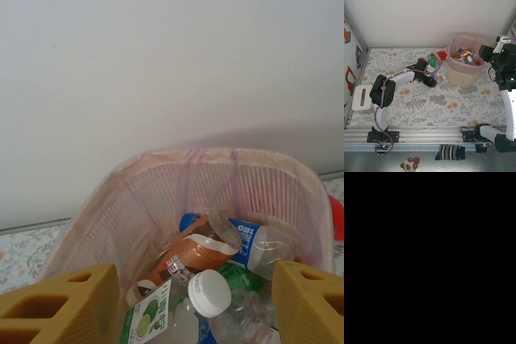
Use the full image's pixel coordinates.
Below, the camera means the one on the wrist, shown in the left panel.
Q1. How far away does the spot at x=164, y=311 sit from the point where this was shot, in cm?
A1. About 29.4 cm.

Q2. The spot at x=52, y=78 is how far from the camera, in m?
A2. About 0.563 m.

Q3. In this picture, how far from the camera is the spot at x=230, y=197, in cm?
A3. About 38.0 cm.

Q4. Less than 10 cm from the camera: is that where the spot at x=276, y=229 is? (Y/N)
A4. N.

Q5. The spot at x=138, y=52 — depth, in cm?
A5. About 51.9 cm.

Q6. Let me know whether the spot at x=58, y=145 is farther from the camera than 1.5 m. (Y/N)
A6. N.

